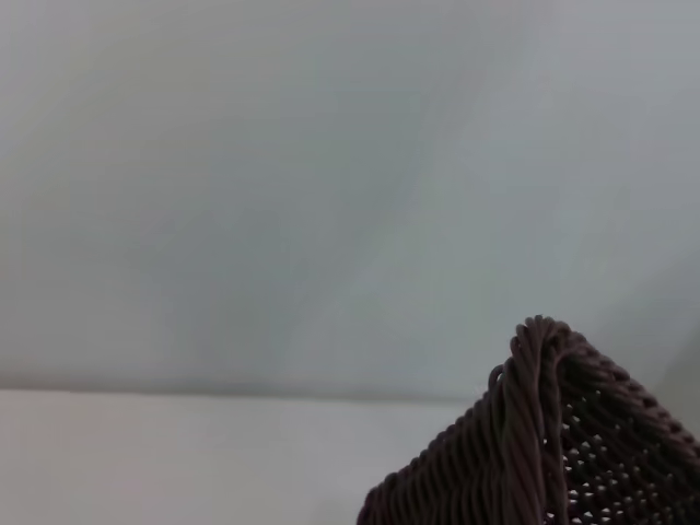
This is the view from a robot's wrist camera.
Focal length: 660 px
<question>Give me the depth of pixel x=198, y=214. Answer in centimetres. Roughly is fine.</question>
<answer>39 centimetres.</answer>
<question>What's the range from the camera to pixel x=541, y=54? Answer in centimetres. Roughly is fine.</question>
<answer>45 centimetres.</answer>
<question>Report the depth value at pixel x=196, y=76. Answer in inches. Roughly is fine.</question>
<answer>13 inches.</answer>
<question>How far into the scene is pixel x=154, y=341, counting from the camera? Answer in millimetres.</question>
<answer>439 millimetres.</answer>
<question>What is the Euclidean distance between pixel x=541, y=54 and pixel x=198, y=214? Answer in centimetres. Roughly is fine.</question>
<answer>25 centimetres.</answer>
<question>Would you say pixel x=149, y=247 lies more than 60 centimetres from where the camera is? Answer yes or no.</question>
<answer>No.</answer>
